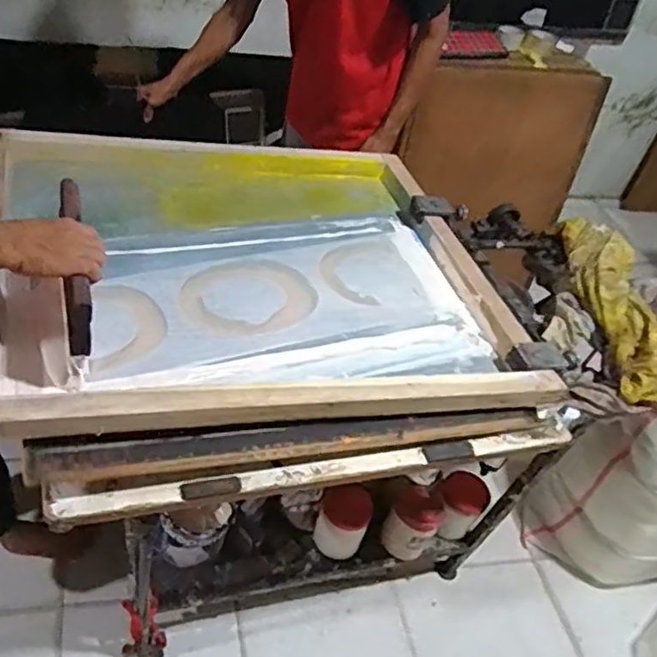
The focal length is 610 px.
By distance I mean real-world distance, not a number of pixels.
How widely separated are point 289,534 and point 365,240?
0.657 metres

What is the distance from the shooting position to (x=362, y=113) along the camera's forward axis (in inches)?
63.30

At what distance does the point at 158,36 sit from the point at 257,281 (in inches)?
61.03

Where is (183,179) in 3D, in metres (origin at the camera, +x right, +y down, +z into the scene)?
(-0.294, -0.299, 1.188)

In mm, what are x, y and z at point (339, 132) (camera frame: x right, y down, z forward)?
(18, -533, 1683)

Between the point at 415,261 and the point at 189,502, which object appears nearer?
the point at 189,502

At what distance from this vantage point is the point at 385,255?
1214 mm

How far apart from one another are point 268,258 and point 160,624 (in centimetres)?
90.5

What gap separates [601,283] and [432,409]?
1.545ft

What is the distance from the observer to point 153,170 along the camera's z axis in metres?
1.174

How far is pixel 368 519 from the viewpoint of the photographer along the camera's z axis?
1405 millimetres

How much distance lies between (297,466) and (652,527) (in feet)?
3.379

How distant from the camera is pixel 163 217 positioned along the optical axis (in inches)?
43.42

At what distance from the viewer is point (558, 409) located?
1.049 metres

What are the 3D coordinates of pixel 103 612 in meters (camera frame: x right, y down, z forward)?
(-0.536, 0.675, 1.377)

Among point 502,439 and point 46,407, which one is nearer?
point 46,407

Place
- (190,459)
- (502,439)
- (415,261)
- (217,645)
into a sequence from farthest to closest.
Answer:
(217,645) → (415,261) → (502,439) → (190,459)

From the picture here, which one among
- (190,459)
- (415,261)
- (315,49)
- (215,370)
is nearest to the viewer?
(190,459)

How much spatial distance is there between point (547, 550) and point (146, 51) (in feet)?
6.675

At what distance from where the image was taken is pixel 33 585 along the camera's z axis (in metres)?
1.360

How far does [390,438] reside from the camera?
3.008 ft

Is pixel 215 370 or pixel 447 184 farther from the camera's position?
pixel 447 184

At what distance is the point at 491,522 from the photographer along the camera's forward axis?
4.819 ft
